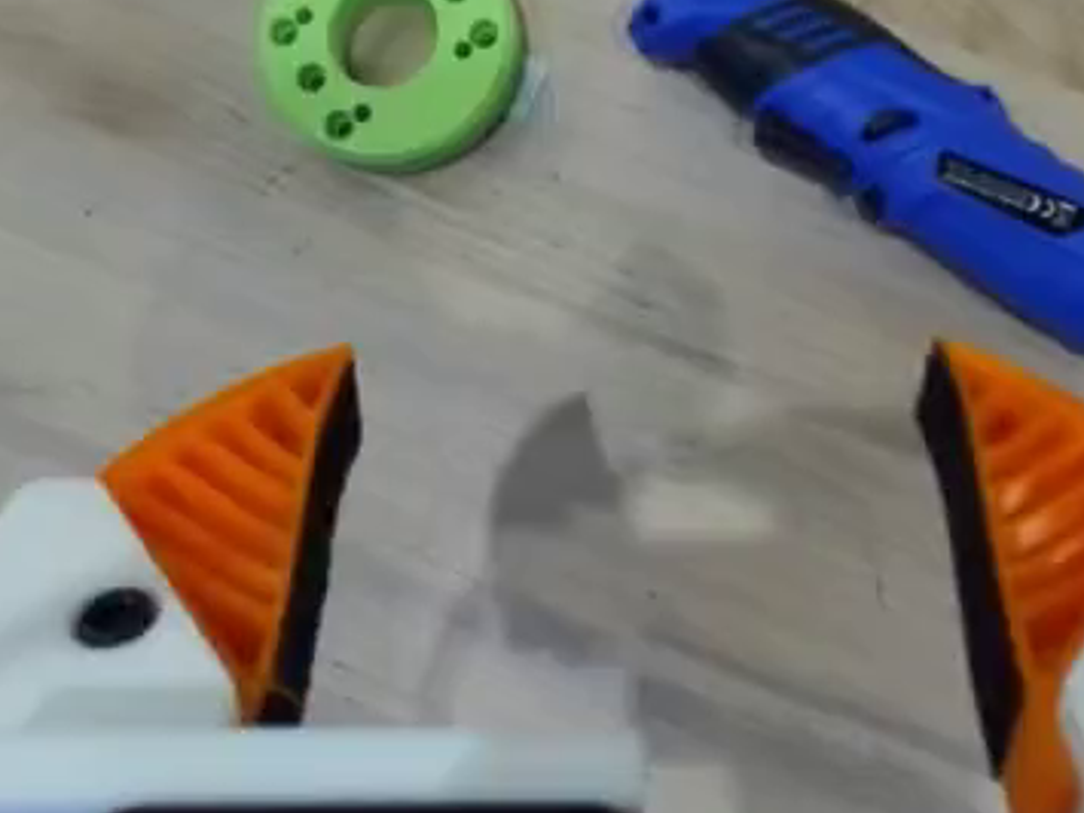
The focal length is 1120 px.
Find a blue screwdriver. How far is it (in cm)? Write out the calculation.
Pixel: (890, 129)
Endpoints: (914, 243), (1000, 109)
Size in the image = √((1000 − 914)² + (243 − 109)²) = 159 px
True size ≈ 4.9 cm
Distance = focal length × true size / size in the image = 1120 × 4.9 / 159 = 34.5 cm
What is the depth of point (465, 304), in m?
0.388
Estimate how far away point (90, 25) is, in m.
0.405
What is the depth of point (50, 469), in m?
0.390
